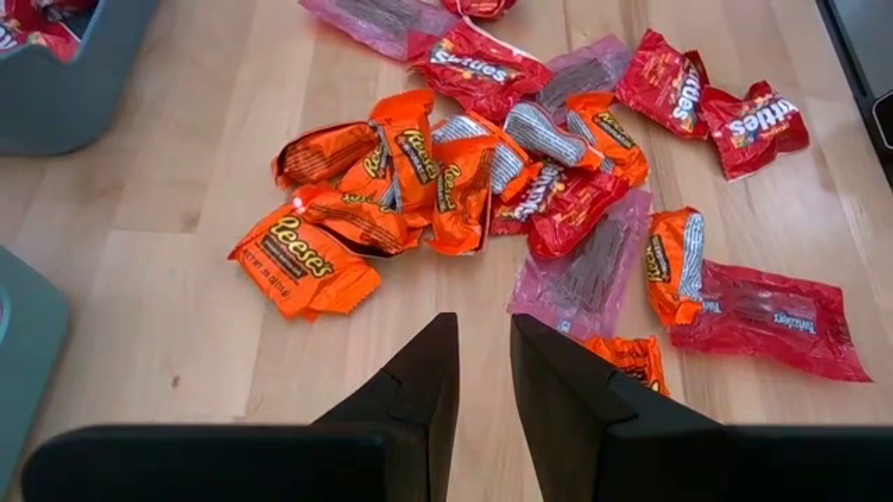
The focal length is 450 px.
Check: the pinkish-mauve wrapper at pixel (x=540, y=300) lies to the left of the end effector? no
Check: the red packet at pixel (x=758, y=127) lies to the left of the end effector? no
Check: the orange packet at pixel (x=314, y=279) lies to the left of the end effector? yes
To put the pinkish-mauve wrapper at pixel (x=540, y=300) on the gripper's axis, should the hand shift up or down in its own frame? down
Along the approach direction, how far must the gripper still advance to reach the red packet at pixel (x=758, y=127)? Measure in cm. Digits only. 22.4
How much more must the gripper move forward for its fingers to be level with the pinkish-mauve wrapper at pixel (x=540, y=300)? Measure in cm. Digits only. 14.2
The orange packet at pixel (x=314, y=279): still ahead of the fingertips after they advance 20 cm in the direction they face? no
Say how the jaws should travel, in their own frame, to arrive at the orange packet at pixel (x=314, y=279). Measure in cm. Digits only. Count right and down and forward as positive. (-8.3, 3.9, 12.6)
